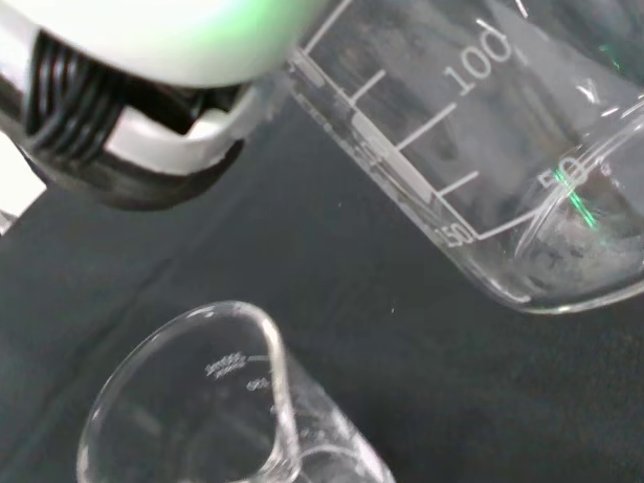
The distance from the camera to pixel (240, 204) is 0.433m.
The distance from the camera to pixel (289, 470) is 0.163m.
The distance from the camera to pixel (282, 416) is 0.168m.
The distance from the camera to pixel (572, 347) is 0.253m.
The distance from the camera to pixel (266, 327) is 0.188m.
